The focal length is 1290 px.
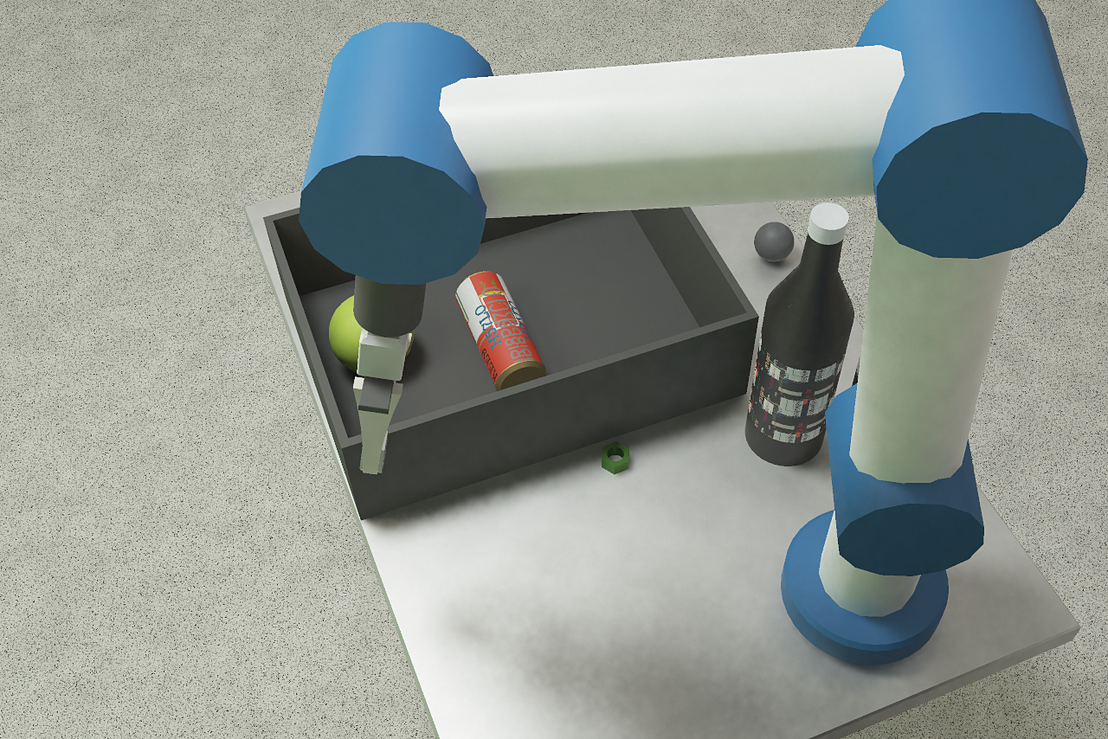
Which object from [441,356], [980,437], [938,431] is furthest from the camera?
[980,437]

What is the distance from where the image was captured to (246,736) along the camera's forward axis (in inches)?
69.74

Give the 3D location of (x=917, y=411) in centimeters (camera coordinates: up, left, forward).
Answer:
(-2.8, -24.4, 86.5)

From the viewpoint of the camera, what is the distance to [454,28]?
2.714m

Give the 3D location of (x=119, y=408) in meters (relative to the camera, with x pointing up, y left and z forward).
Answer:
(-0.065, 0.713, 2.120)

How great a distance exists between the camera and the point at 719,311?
1.268m

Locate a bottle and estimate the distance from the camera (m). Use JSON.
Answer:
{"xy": [802, 348], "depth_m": 1.095}

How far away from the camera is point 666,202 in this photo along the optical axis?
0.739 meters

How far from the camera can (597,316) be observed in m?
1.352

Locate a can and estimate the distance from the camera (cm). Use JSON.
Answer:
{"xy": [499, 330], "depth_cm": 127.5}

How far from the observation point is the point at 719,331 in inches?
46.88

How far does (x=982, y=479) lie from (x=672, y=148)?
1453mm

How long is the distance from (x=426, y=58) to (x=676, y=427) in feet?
1.953

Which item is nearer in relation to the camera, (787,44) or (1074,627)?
(1074,627)

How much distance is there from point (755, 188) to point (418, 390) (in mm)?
640

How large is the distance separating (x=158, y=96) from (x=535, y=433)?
1.709 meters

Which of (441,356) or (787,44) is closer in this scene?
(441,356)

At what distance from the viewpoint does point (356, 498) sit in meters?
1.178

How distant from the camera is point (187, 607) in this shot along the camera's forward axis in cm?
189.4
